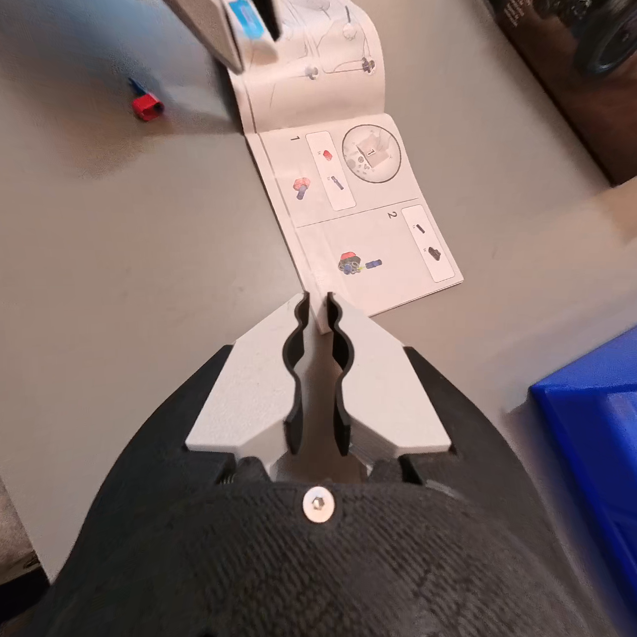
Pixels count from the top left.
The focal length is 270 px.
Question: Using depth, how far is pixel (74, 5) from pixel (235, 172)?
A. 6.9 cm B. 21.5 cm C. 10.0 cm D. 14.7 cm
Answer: D.

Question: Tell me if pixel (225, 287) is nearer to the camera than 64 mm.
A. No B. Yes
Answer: A.

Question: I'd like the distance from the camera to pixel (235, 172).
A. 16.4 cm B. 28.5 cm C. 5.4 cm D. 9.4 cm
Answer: A.

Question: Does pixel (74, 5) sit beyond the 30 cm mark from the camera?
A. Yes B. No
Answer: B.

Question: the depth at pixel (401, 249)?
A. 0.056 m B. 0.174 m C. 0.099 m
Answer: B.

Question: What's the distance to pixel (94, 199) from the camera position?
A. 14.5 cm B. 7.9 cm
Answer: A.

